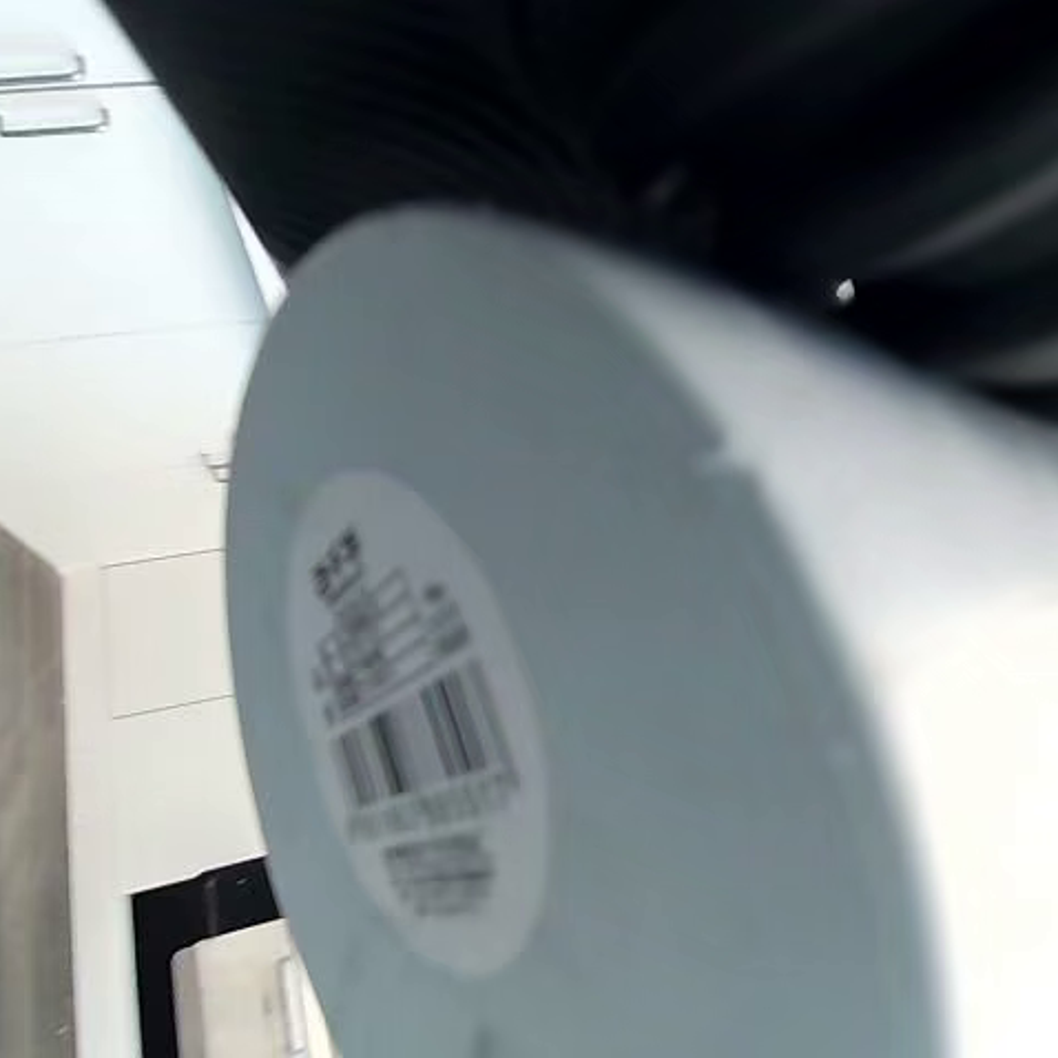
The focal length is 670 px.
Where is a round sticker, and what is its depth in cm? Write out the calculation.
Position in the image: (410, 698)
Edges: (341, 477), (501, 968)
Size in the image = √((501 - 341)² + (968 - 477)²) = 516 px
Physical size ≈ 5.3 cm
Depth = focal length · physical size / size in the image = 670 · 5.3 / 516 = 6.9 cm
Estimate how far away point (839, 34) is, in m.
0.042
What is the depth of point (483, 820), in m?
0.065
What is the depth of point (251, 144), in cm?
6.3
